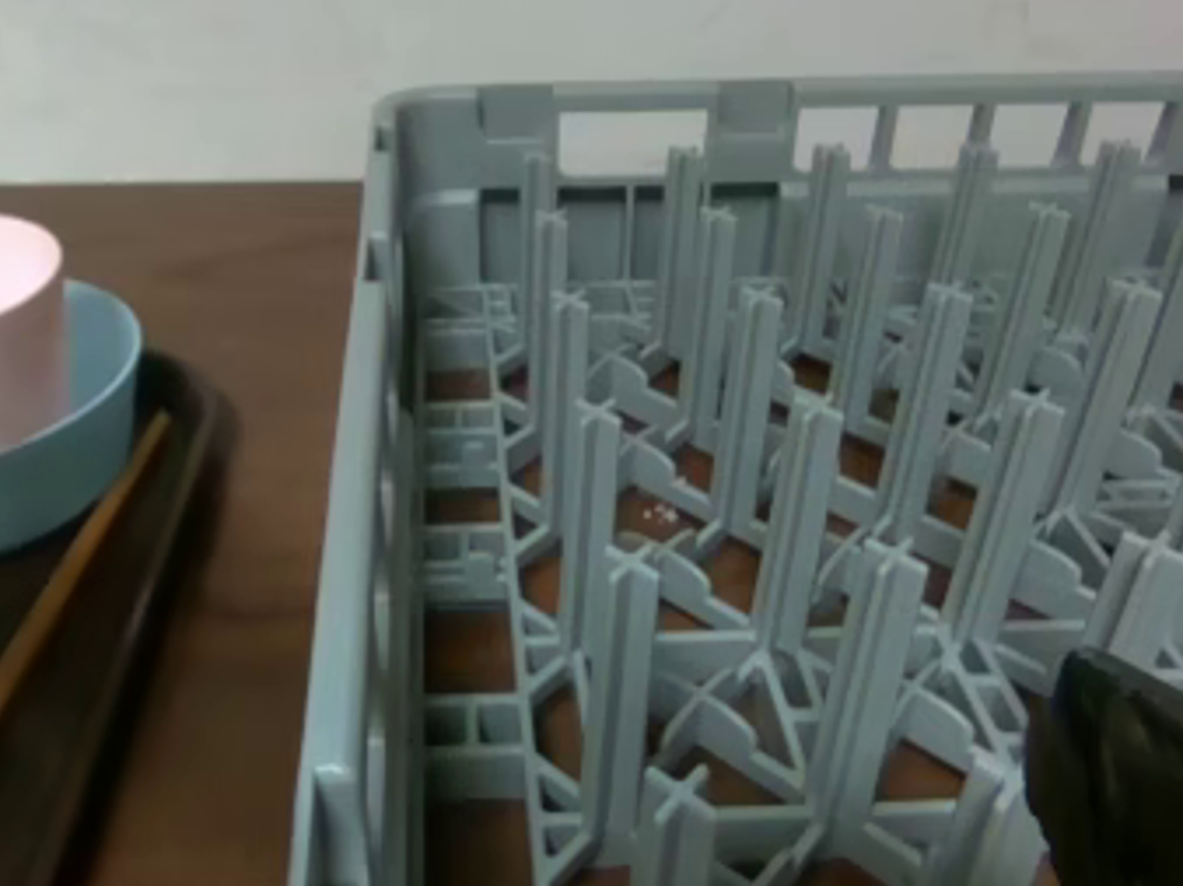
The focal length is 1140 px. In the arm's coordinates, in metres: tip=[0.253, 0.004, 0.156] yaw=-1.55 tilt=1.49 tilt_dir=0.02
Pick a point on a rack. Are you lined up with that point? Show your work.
Rack: at (890, 488)
Going straight down, the gripper lands: below the image
Gap right in the image ≈ 0.123 m
Gap up in the image ≈ 0.208 m
Image right, in the arm's axes = (cos(yaw), sin(yaw)) = (cos(-1.55), sin(-1.55)) = (0.021, -1.000)
Image up, in the arm's axes = (-sin(yaw), cos(yaw)) = (1.000, 0.021)
Move = gap right * image right + gap up * image up = 0.123 * (0.021, -1.000) + 0.208 * (1.000, 0.021) = (0.211, -0.119) m
Target = tip + move = (0.253, 0.004) + (0.211, -0.119) = (0.464, -0.115) m
Distance to move = sqrt(0.211^2 + (-0.119)^2) = 0.242 m
Lined up (within 0.02 m)? 0.242 >= 0.02, so no
